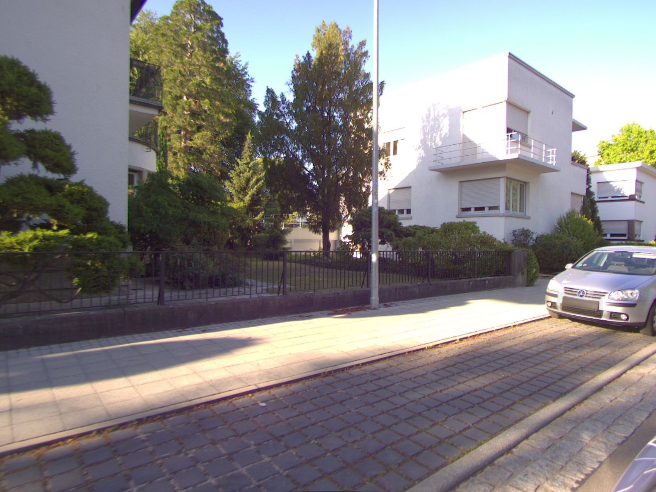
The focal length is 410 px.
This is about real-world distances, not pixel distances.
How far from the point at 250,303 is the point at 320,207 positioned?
998 cm

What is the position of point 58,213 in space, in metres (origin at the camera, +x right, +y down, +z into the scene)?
(-3.52, -0.40, 5.37)

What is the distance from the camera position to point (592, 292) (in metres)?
7.01

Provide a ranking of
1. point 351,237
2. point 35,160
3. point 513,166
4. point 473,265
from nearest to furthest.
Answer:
point 35,160
point 473,265
point 351,237
point 513,166

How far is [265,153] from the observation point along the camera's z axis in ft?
50.9

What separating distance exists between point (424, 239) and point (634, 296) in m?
6.50

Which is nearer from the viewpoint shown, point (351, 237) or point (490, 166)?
point (351, 237)

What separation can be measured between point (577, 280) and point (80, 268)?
26.9 feet

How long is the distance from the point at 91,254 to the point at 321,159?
437 inches

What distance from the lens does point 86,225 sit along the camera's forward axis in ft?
20.5

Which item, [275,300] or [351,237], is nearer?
[275,300]

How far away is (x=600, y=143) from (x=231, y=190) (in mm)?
45646

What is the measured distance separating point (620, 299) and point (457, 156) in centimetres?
1424

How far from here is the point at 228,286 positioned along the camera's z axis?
1021 centimetres

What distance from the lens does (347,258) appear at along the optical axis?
1548 cm

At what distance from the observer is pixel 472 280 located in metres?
10.9

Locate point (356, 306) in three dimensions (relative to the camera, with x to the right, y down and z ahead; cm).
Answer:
(56, 114, 809)

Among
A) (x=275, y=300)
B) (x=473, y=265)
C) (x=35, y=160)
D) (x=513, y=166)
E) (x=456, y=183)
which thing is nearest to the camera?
(x=35, y=160)

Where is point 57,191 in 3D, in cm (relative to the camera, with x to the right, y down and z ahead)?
(-385, -74, 586)

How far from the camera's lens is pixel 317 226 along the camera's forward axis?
17.7 meters

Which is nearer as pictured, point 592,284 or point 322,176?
point 592,284

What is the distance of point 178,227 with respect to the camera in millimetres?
10519

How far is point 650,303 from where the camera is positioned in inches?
261
